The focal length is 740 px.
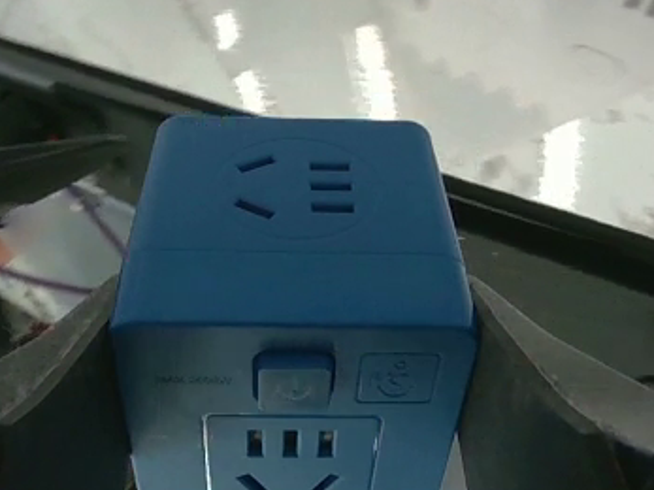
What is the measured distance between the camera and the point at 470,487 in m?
0.136

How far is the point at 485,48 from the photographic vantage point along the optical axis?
0.235 m

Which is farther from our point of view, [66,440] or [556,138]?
[556,138]

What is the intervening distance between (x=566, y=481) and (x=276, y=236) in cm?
6.4

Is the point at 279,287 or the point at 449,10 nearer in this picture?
the point at 279,287

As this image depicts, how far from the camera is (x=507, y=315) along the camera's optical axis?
0.118 metres

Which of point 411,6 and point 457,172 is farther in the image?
point 457,172

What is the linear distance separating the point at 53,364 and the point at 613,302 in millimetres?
309

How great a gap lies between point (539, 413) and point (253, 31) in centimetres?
30.7

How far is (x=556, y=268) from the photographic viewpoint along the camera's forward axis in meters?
0.360

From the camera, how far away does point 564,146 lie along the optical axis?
0.304 metres

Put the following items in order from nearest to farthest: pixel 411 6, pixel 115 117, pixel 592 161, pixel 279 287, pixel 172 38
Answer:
pixel 279 287, pixel 411 6, pixel 592 161, pixel 172 38, pixel 115 117

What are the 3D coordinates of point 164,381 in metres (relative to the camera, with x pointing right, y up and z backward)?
(-0.027, -0.022, -0.122)

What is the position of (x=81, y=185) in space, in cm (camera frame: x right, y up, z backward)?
(-21.8, 5.3, -64.8)

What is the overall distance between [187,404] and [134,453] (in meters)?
0.018

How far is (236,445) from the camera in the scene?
5.27 inches

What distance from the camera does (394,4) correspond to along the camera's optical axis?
0.796 feet

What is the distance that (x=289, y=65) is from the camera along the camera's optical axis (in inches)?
14.42

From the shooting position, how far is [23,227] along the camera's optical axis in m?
0.863

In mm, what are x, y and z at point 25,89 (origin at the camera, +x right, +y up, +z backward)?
(-234, 121, -557)

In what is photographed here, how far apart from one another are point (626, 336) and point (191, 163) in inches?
11.40

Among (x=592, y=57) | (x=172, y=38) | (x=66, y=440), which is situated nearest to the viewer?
(x=66, y=440)

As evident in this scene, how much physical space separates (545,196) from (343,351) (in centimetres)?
23.5
